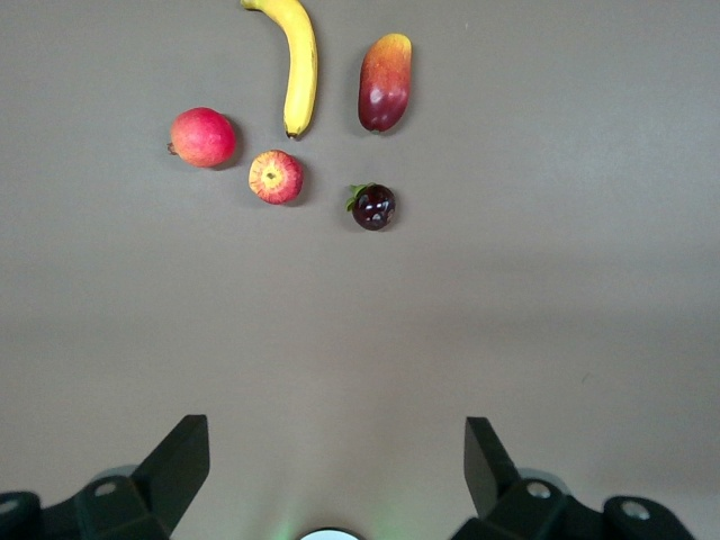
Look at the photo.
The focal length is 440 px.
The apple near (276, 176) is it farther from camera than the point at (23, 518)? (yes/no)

yes

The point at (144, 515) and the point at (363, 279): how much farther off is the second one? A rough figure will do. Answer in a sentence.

It's 55 cm farther away.

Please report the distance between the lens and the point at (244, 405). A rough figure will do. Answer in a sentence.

The camera is 68 cm from the point at (244, 405).

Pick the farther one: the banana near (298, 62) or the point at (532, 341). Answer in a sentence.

The point at (532, 341) is the more distant one.

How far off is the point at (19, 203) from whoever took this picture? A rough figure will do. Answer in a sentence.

I'd say 63 cm.

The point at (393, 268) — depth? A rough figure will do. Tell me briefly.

Approximately 63 cm.

